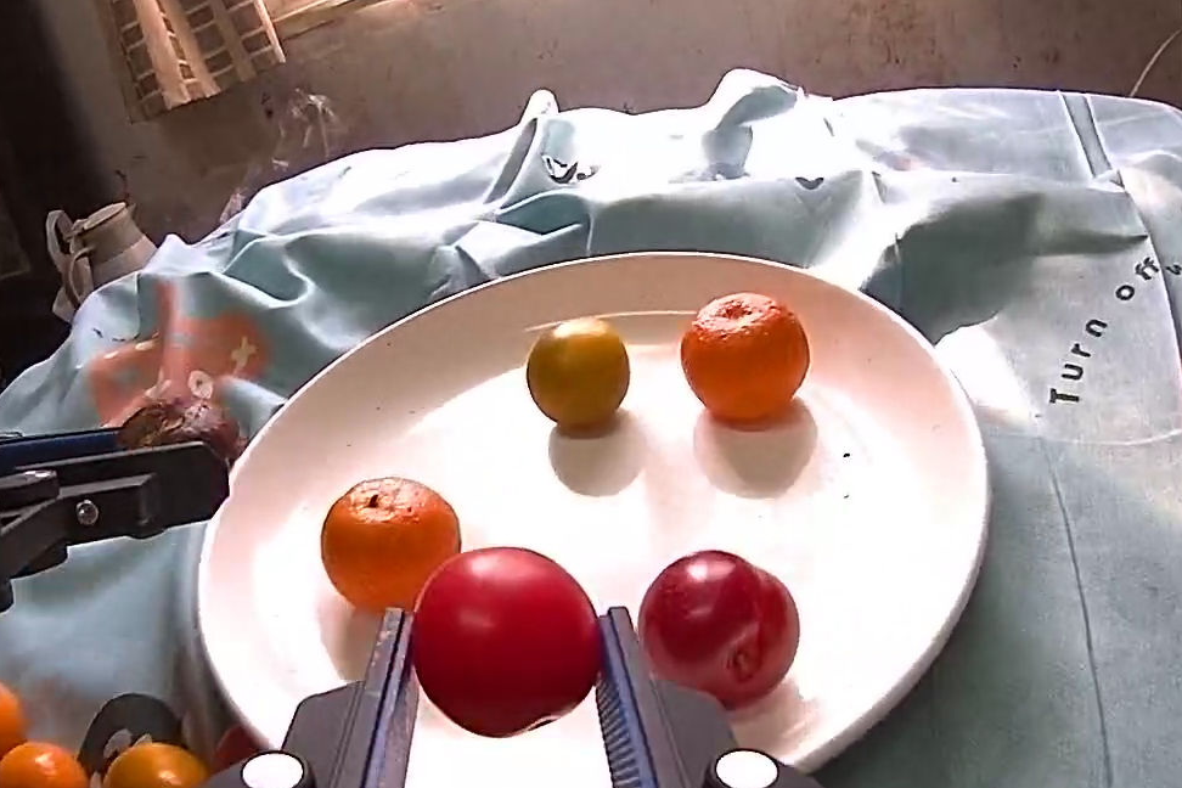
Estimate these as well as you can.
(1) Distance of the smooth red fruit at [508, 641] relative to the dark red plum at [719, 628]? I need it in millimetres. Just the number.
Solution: 77
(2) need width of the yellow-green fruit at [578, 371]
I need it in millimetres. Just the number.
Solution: 38
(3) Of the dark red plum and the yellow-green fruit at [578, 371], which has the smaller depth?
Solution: dark red plum
